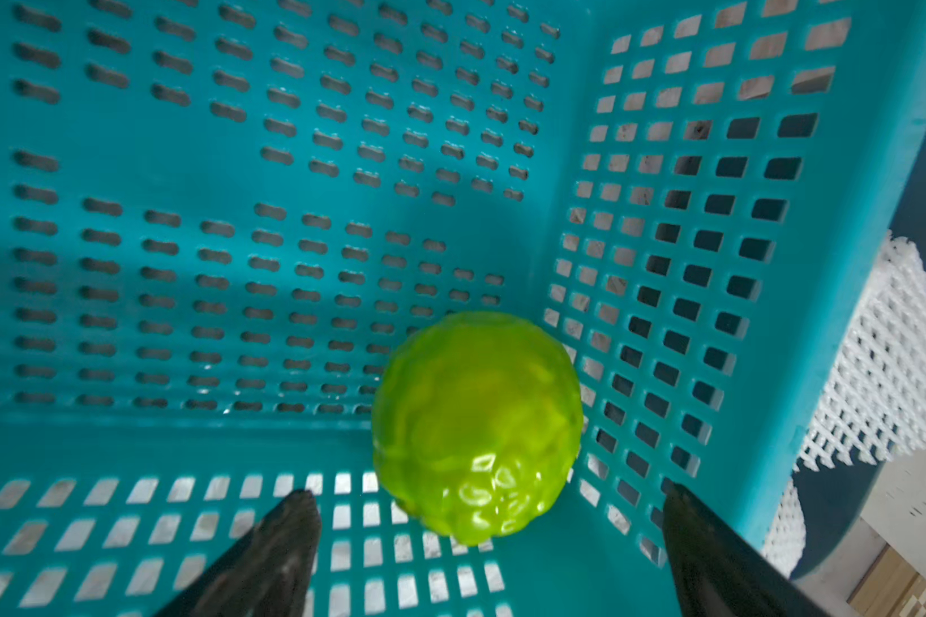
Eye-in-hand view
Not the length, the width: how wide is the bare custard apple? Something like 6.6 cm.
